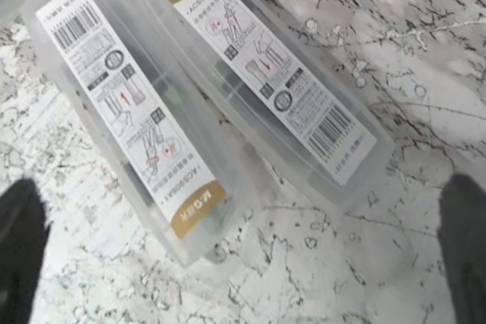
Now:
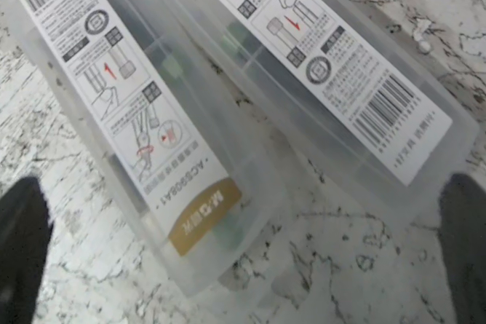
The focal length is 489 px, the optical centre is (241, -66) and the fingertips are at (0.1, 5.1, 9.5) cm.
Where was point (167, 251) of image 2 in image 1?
[168, 235]
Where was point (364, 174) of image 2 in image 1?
[313, 178]
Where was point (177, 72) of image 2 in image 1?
[176, 100]
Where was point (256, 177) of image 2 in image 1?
[234, 179]
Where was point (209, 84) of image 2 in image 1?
[199, 109]
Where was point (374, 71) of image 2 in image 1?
[323, 102]
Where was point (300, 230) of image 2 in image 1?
[264, 219]
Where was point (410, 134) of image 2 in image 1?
[347, 149]
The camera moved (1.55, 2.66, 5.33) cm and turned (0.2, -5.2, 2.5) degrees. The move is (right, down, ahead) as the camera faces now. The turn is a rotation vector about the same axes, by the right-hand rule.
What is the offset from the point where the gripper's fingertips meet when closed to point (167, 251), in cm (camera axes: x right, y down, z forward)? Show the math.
Same point in image 1: (168, 235)
Lens distortion: small
Without the rotation = (168, 235) rotated by (-0.2, 5.2, -2.5) degrees = (226, 237)
Disparity in x = 226 − 167 = 59 px
Pixels from centre = 226 − 241 = -15 px
Depth = (focal length × move right − pixels from centre × move ahead) ÷ disparity = (489 × 1.55 − (-15) × 5.33) ÷ 59 = (757.95 − (-79.95)) ÷ 59 = 837.9 ÷ 59 = 14.2 cm
Right of the camera ≈ -2.2 cm
Down from the camera ≈ 8.6 cm
From the fingertips = (right, down, depth) − fingertips = (-2.2, 8.6, 14.2) − (0.1, 5.1, 9.5) = (-2.3, 3.5, 4.7) cm
Between the fingers? no
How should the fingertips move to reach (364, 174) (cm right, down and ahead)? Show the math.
Same point in image 1: (313, 178)
Lens distortion: small
Without the rotation = (313, 178) rotated by (-0.2, 5.2, -2.5) degrees = (370, 180)
Disparity in x = 370 − 364 = 6 px, too small to triangulate
Depth ≈ 14.9 cm
Right of the camera ≈ 3.7 cm
Down from the camera ≈ 6.8 cm
From the fingertips = (right, down, depth) − fingertips = (3.7, 6.8, 14.9) − (0.1, 5.1, 9.5) = (3.6, 1.7, 5.4) cm
Between the fingers? no
